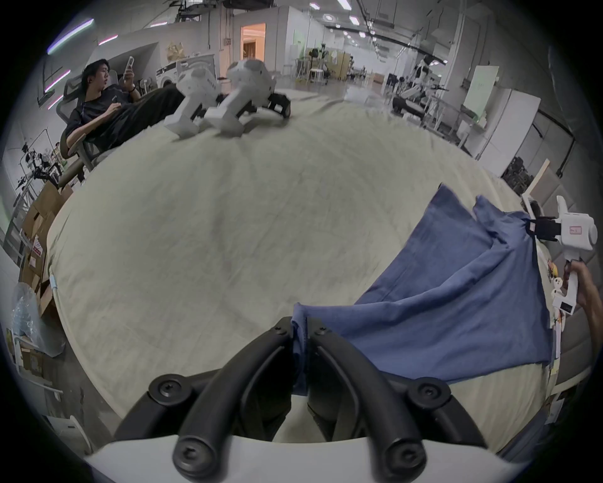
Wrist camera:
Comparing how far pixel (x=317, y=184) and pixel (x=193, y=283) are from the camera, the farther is pixel (x=317, y=184).
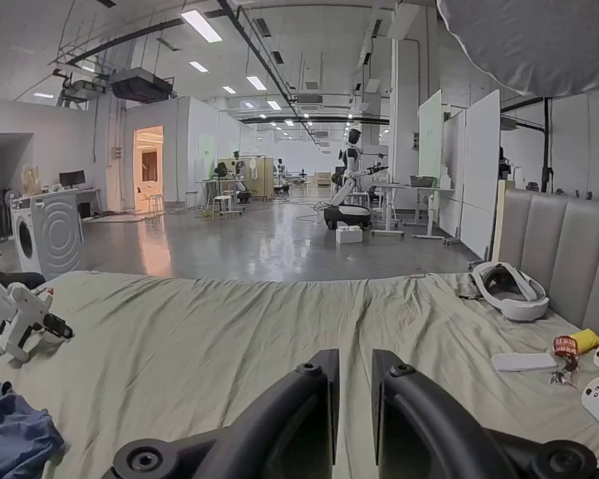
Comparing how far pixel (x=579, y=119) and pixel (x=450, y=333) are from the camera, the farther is pixel (x=579, y=119).
